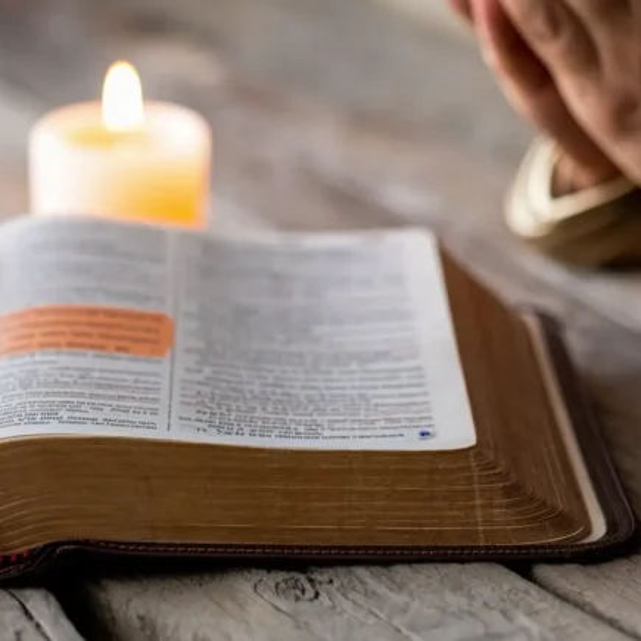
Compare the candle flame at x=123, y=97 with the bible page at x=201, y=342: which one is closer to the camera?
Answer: bible page
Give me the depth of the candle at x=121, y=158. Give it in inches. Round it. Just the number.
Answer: 27
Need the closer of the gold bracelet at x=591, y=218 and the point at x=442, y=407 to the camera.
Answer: point at x=442, y=407
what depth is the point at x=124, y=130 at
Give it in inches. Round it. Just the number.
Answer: 28
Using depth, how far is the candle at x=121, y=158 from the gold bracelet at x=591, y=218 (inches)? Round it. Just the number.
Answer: 6
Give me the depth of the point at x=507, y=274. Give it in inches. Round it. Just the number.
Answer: 28
